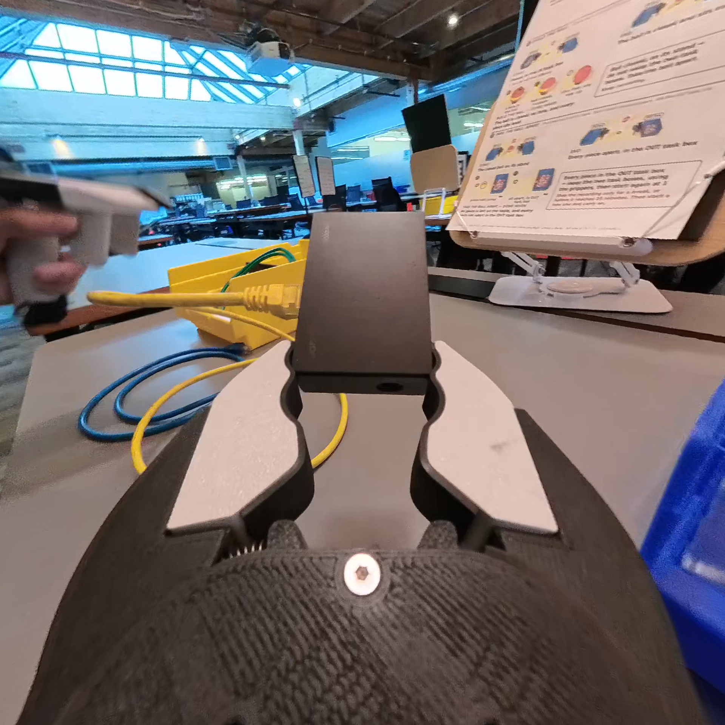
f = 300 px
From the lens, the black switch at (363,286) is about 0.13 meters away.
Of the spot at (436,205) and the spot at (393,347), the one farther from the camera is the spot at (436,205).
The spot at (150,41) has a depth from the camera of 4.64 meters.
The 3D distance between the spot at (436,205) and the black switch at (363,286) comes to 2.15 meters.
